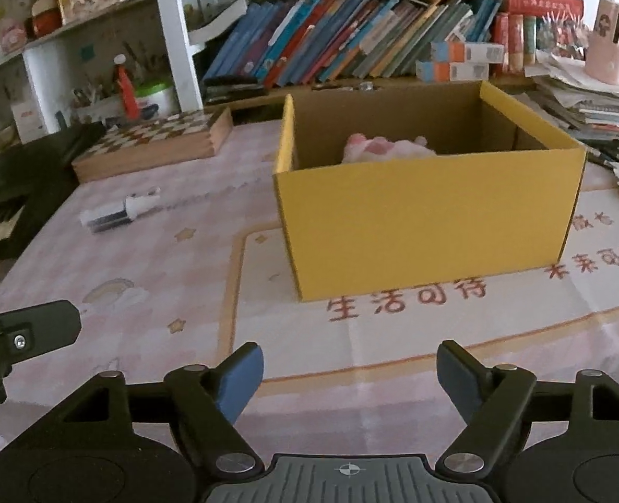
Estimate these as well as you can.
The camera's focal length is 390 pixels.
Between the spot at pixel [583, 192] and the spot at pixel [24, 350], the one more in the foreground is the spot at pixel [24, 350].
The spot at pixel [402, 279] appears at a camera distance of 29.9 cm.
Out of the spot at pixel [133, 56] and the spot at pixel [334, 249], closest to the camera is the spot at pixel [334, 249].
